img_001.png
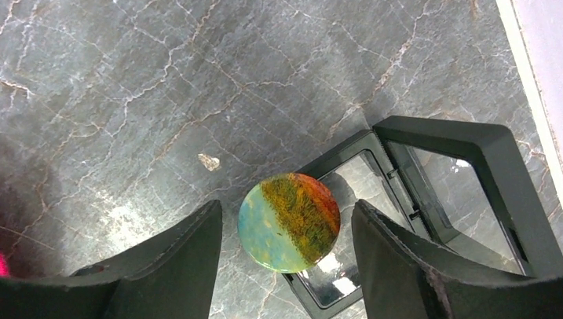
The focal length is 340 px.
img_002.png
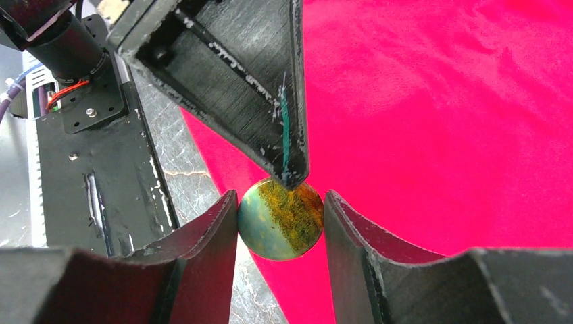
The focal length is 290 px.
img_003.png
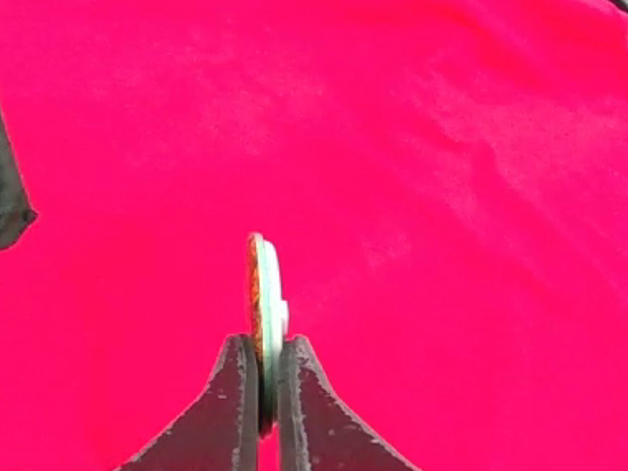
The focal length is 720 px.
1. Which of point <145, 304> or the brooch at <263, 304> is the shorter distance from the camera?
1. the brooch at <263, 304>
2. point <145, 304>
1.
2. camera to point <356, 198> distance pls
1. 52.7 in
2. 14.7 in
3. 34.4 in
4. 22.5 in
2.
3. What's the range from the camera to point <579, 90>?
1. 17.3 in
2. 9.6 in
1.
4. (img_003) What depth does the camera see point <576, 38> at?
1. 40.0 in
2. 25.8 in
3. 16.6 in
3.
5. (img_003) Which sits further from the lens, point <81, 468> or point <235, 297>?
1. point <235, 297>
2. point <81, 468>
1.
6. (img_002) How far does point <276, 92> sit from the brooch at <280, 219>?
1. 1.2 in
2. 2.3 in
2.
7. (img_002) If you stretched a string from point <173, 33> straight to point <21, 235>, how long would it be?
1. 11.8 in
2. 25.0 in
1.
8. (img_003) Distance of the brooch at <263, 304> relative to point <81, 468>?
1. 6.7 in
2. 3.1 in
1.
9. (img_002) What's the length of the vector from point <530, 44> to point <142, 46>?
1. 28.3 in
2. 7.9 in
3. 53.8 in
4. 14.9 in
4.
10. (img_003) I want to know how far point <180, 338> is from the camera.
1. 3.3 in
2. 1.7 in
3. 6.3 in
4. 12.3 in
4.
